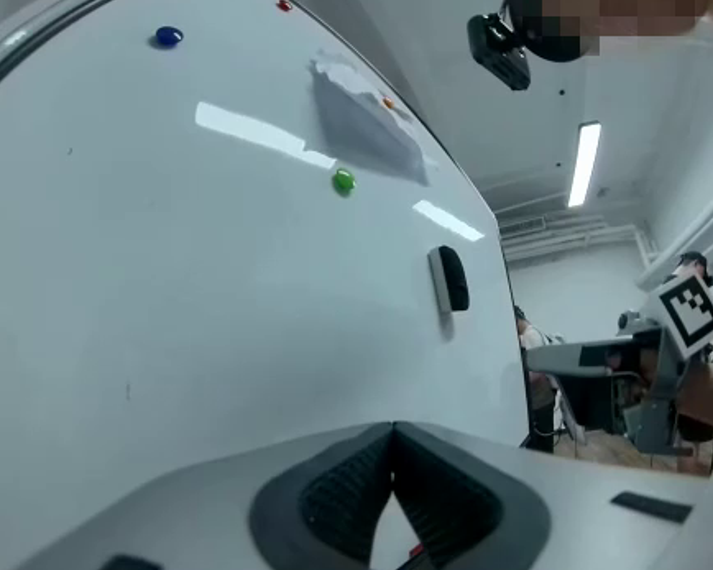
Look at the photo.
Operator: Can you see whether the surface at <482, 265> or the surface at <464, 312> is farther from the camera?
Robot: surface at <482, 265>
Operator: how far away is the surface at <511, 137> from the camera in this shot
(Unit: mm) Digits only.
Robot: 2387
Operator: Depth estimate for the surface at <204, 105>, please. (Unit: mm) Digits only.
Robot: 187
